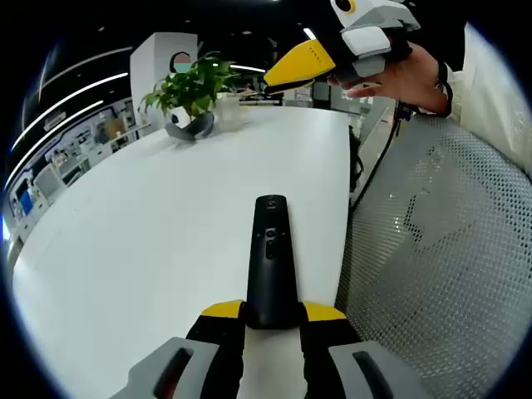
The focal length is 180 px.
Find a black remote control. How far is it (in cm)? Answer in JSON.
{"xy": [272, 307], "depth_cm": 10.3}
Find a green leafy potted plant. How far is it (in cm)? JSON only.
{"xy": [193, 91], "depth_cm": 43.5}
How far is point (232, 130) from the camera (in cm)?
57.1
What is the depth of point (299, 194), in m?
0.241
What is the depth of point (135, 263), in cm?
14.6
